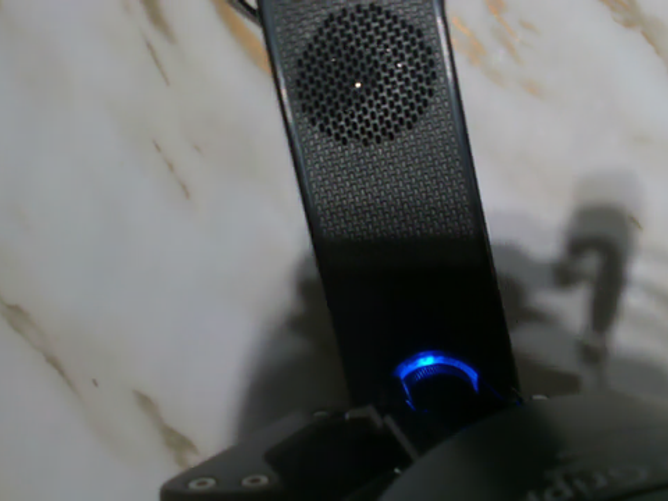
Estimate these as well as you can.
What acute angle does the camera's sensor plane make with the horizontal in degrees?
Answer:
8
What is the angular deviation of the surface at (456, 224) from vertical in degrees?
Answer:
88
